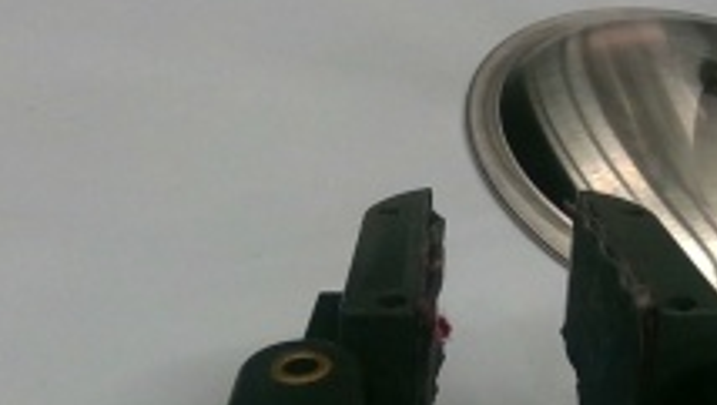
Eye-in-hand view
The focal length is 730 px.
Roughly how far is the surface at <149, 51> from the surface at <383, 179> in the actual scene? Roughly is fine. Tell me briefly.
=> Just about 3 inches.
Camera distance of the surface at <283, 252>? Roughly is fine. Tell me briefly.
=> Estimated at 6 inches.
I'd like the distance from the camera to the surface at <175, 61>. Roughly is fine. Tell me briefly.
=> Roughly 9 inches from the viewpoint.
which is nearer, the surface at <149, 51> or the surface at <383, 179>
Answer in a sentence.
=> The closer one is the surface at <383, 179>.
